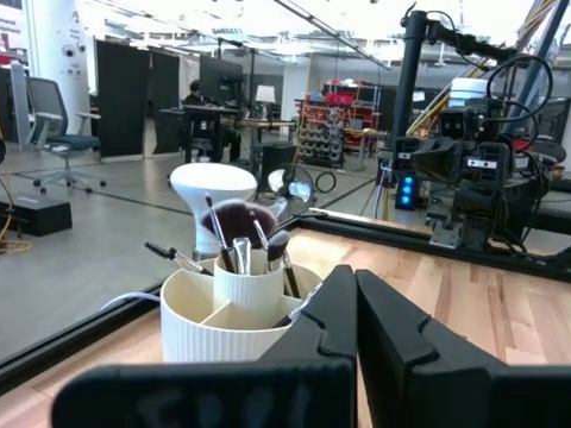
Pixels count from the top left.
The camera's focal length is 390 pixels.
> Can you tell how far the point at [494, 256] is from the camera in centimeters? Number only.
55
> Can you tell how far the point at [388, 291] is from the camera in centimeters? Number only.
9
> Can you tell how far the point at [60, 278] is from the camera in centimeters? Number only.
216
